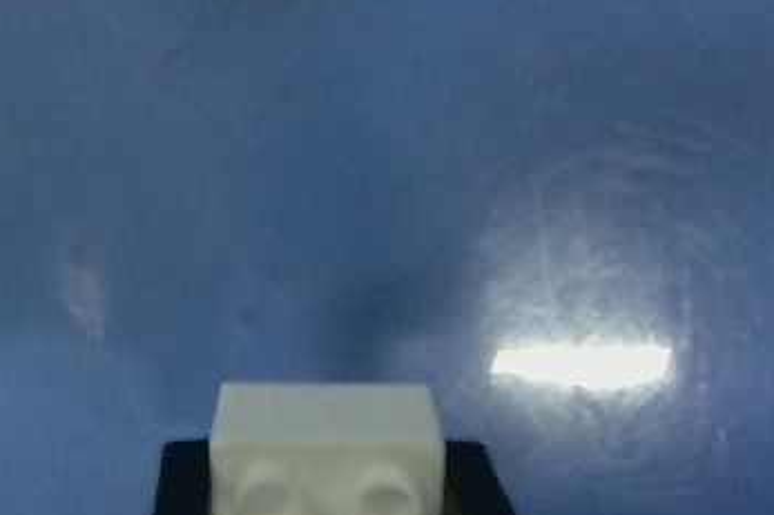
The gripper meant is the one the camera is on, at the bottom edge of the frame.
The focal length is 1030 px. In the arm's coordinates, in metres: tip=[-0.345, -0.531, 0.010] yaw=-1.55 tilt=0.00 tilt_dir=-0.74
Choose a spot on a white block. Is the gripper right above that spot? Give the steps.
White block: pixel (326, 513)
Spot straight below the gripper: (333, 495)
Error right in the picture ≈ -0.002 m
Error up in the picture ≈ 0.008 m
Picture right, in the arm's axes = (cos(yaw), sin(yaw)) = (cos(-1.55), sin(-1.55)) = (0.021, -1.000)
Picture up, in the arm's axes = (-sin(yaw), cos(yaw)) = (1.000, 0.021)
Move = error right * picture right + error up * picture up = -0.002 * (0.021, -1.000) + 0.008 * (1.000, 0.021) = (0.008, 0.002) m
New position = tip + move = (-0.345, -0.531) + (0.008, 0.002) = (-0.337, -0.529) m
Length of the move = sqrt(0.008^2 + 0.002^2) = 0.008 m
Lined up (within 0.02 m)? 0.008 < 0.02, so yes
